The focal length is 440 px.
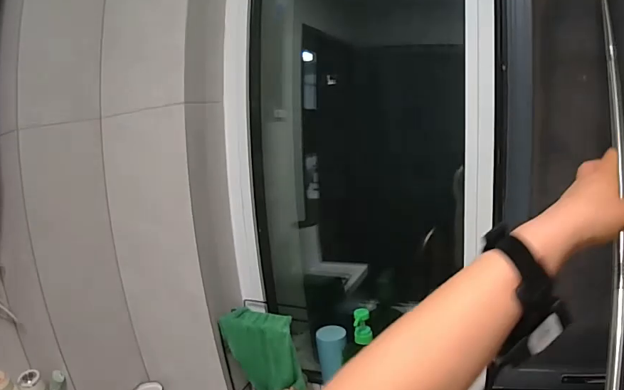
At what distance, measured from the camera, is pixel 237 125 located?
0.903 meters

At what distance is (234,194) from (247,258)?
0.139 meters

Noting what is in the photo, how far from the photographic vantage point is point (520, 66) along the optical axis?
0.733 metres

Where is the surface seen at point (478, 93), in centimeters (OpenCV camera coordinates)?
(28.1, -18.1, 70.8)

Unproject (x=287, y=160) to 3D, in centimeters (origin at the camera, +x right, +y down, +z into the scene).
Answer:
(-7.2, -9.6, 123.8)

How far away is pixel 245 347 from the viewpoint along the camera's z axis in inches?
33.68

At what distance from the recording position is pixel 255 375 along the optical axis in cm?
87.8

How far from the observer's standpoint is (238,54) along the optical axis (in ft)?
2.891

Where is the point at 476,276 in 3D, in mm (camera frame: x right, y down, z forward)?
(110, 56, 276)

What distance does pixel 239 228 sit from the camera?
0.944m

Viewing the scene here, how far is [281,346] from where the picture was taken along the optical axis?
2.664 feet

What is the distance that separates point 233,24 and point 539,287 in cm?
81.3

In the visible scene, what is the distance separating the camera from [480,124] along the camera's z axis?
715 mm

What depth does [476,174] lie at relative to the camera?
2.402 ft
